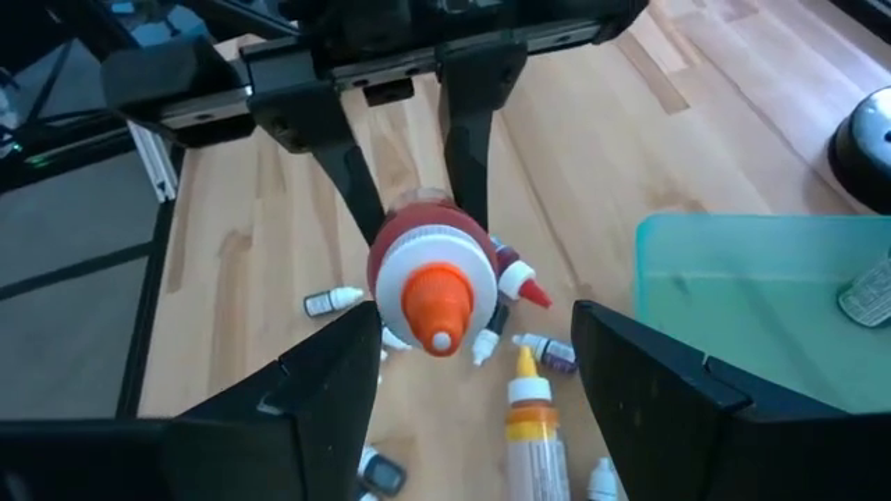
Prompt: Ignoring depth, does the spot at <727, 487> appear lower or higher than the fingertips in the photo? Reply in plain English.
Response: In the photo, the spot at <727, 487> appears lower than the fingertips.

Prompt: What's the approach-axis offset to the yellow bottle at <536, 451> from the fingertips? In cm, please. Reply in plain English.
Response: Depth-wise, along the approach, the yellow bottle at <536, 451> lies in front of the fingers by 11 centimetres.

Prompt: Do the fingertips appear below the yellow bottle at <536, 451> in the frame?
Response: No.

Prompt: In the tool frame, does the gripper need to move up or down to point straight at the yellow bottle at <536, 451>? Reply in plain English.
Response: In the gripper's frame, pointing straight at the yellow bottle at <536, 451> requires the gripper to move down.

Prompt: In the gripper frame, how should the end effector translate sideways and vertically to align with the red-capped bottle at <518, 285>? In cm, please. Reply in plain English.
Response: The sideways and vertical offset from the gripper's axis to the red-capped bottle at <518, 285> is 4 centimetres to the right and 9 centimetres down.

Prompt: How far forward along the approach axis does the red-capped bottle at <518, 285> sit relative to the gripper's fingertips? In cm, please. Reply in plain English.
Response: Along the gripper's pointing direction, the red-capped bottle at <518, 285> lies ahead of the fingertips by 21 centimetres.

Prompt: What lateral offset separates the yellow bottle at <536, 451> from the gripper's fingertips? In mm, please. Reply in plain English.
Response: The left/right gap between the gripper fingers and the yellow bottle at <536, 451> measures 44 millimetres to the right.

